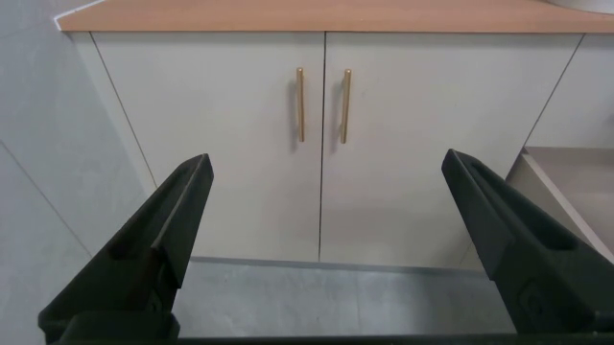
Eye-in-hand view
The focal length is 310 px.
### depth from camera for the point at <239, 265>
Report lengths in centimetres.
It's roughly 105.6 cm from the lens.

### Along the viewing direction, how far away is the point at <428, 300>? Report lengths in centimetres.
Roughly 95.9 cm.

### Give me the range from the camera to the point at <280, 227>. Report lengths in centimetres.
It's about 84.5 cm away.

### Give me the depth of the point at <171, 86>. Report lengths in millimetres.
It's about 588 mm away.

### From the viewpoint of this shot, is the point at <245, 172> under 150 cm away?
Yes.

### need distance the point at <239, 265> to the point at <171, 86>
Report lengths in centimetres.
Straight line: 66.5 cm.

